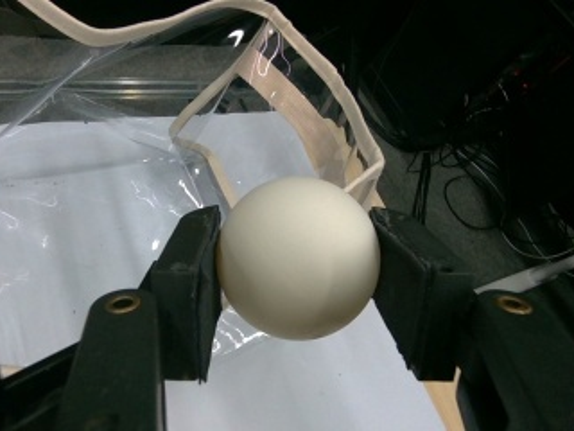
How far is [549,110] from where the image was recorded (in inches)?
57.69

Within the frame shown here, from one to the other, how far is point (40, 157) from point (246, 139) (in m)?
0.218

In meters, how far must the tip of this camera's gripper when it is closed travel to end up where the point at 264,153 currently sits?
0.360

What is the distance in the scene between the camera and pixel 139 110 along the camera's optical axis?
0.406 meters

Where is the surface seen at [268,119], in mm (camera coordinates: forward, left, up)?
(492, 24, 121)

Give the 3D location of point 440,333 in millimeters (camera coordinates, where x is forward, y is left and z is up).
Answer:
(75, -29, -22)

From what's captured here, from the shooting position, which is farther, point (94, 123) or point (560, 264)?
point (560, 264)

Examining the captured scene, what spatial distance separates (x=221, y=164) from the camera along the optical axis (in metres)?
0.427

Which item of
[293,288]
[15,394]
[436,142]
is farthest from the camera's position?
[436,142]

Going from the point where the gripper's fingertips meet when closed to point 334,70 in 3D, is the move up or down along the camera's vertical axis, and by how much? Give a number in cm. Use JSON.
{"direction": "up", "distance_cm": 11.4}

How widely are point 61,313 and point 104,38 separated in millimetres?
210

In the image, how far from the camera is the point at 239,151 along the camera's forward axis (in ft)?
1.470

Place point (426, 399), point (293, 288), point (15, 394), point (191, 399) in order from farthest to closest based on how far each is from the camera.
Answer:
point (426, 399) > point (191, 399) > point (293, 288) > point (15, 394)

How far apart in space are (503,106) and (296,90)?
1.691m

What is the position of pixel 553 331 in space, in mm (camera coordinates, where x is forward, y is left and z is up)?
(63, -41, -18)

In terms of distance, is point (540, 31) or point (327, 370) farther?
point (540, 31)

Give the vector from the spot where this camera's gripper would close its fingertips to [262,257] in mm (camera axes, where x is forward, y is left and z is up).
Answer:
(-30, 7, -3)

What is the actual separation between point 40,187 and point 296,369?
28.3 cm

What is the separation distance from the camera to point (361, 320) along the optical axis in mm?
403

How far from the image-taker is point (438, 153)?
5.601 feet

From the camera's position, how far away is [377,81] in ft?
5.245

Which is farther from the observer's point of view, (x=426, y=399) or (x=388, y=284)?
(x=426, y=399)

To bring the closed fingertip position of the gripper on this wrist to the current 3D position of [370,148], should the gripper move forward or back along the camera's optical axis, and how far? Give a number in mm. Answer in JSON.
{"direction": "forward", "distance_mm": 115}

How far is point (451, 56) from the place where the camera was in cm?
137.6

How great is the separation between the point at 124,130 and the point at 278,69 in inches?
7.18

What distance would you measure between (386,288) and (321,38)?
56.27 inches

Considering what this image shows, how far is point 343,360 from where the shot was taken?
0.373 metres
